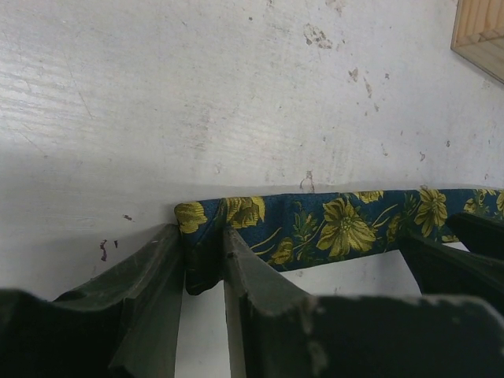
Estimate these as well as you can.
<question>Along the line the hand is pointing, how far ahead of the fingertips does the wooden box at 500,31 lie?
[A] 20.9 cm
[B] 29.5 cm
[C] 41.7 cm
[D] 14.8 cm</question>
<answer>D</answer>
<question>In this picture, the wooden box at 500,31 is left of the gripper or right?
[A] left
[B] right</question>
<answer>B</answer>
